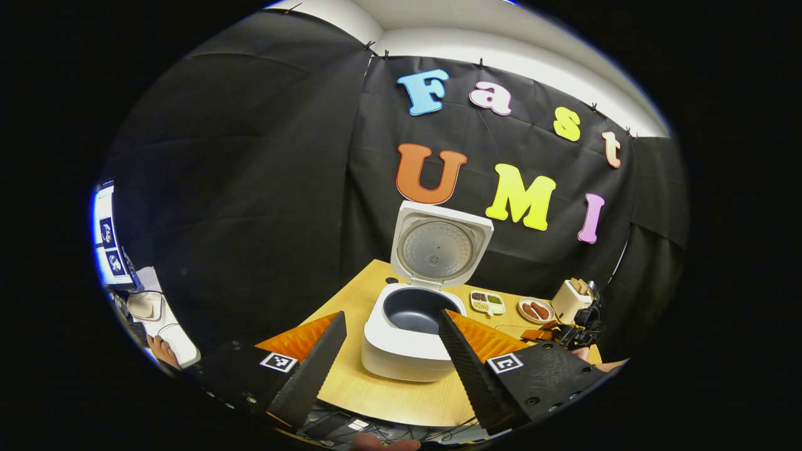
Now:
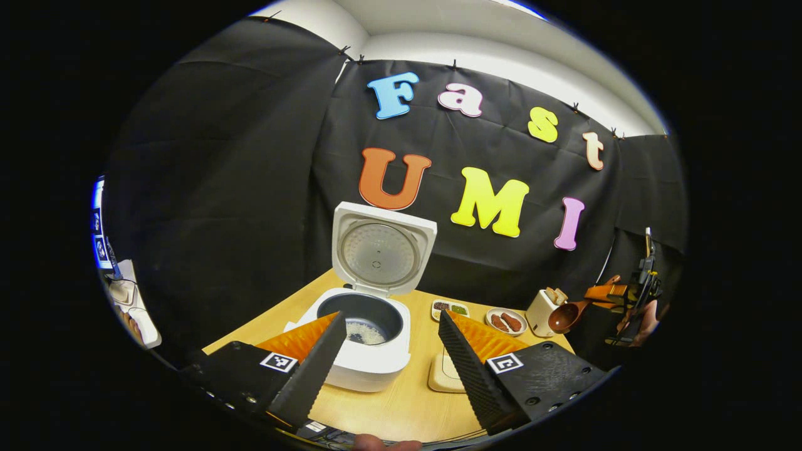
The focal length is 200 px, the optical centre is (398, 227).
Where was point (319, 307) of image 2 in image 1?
[383, 304]
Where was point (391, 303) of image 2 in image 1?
[447, 295]
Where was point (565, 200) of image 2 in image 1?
[587, 196]
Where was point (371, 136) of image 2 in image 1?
[406, 132]
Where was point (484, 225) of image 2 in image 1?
[515, 219]
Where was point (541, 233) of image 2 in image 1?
[566, 227]
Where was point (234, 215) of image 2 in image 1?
[270, 213]
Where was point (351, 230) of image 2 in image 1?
[413, 228]
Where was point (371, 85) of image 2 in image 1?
[401, 81]
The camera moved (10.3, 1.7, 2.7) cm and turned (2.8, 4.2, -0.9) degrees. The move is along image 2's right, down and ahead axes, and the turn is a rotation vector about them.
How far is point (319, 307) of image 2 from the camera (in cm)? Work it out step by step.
Match in image 1: (383, 304)
Lens distortion: too large to triangulate
Depth ~ 37.0 cm
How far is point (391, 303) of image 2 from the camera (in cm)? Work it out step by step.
Match in image 1: (447, 295)
Lens distortion: too large to triangulate
Depth ~ 46.0 cm
